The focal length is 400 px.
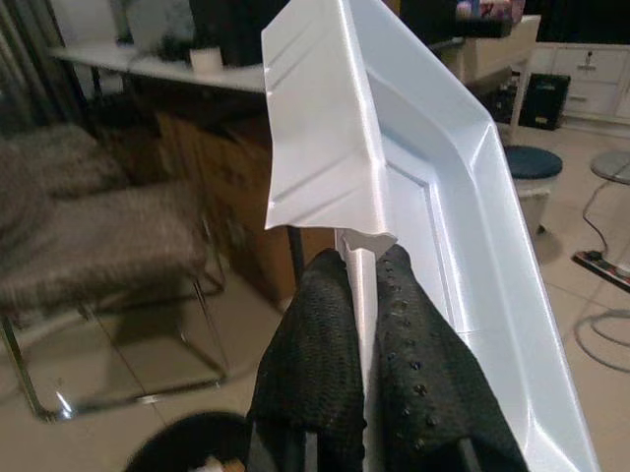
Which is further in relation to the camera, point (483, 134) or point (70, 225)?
point (70, 225)

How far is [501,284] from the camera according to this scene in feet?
0.651

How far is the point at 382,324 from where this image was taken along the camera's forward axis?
0.067 meters

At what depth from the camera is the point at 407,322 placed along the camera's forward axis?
0.213 ft

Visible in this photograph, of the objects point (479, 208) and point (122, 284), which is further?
point (122, 284)

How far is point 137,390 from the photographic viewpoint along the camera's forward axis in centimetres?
97.6

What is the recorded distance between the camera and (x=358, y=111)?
9.9 cm

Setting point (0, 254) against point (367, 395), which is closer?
point (367, 395)

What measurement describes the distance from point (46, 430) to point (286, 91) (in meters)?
1.107

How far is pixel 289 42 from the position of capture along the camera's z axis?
0.134 m

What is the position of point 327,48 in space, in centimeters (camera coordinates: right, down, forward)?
(0.3, -5.4, 11.3)

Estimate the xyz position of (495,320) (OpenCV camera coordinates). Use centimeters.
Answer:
(8.8, 4.1, 19.4)

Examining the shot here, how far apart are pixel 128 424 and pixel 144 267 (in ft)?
1.337

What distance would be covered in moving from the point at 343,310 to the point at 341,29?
0.272ft

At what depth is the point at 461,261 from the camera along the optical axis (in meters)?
0.208

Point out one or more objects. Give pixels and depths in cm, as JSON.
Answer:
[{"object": "tray", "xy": [432, 197], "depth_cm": 19.3}]

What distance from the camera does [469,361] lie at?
0.061 m

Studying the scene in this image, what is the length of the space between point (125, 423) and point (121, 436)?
1.14 inches
